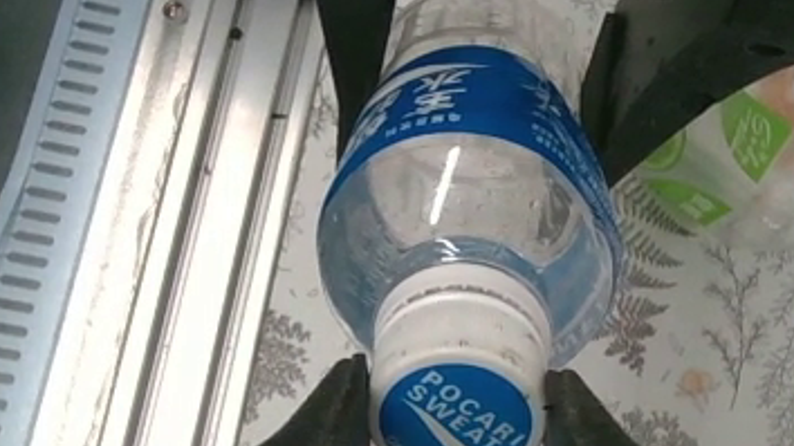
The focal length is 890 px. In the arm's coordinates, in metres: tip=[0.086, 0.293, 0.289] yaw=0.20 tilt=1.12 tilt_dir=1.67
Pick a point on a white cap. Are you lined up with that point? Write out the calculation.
White cap: pixel (460, 328)
Where the gripper would land if it went straight down: (462, 387)
Offset right in the picture: about -0.003 m
Offset up in the picture: about 0.008 m
Picture right, in the arm's axes = (cos(yaw), sin(yaw)) = (cos(0.20), sin(0.20)) = (0.980, 0.199)
Picture up, in the arm's axes = (-sin(yaw), cos(yaw)) = (-0.199, 0.980)
Move = offset right * picture right + offset up * picture up = -0.003 * (0.980, 0.199) + 0.008 * (-0.199, 0.980) = (-0.005, 0.007) m
Goal = tip + move = (0.086, 0.293) + (-0.005, 0.007) = (0.081, 0.300) m
Length of the move = sqrt((-0.005)^2 + 0.007^2) = 0.009 m
Lined up (within 0.02 m)? 0.009 < 0.02, so yes
